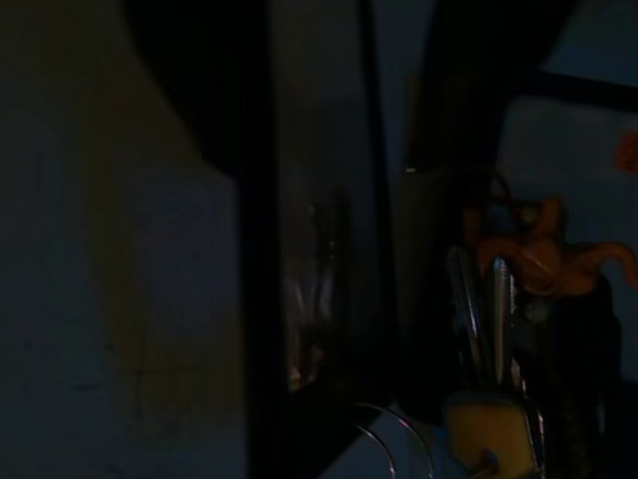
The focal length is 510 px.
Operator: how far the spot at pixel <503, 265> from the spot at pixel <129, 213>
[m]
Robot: 0.075 metres
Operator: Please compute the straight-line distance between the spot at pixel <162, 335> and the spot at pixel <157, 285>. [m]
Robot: 0.010 metres
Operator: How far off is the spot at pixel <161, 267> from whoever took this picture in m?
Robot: 0.103 metres
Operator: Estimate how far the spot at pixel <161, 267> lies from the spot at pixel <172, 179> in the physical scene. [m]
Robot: 0.018 metres
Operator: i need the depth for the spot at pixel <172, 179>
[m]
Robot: 0.103 metres
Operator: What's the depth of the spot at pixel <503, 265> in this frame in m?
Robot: 0.102 metres
